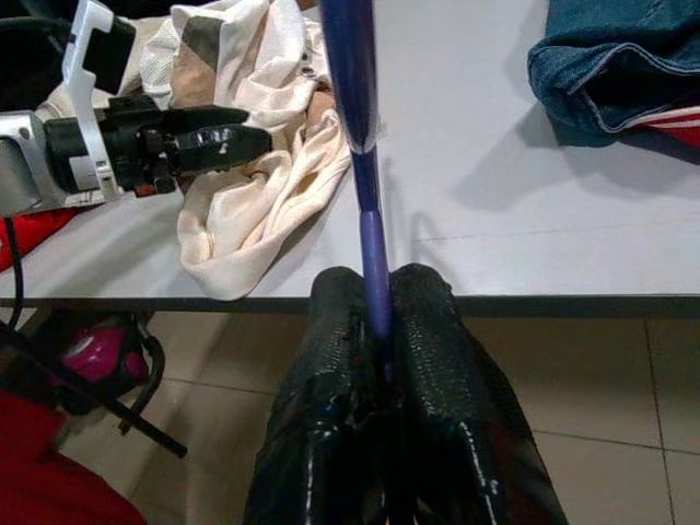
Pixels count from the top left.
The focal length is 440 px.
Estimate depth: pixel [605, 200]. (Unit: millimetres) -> 223 mm
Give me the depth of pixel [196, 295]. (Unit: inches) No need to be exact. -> 12 in
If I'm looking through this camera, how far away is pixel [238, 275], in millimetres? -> 276 mm
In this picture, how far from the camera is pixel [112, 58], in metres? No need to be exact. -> 0.27 m
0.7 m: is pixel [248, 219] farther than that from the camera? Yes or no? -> no
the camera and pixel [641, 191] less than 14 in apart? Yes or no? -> yes
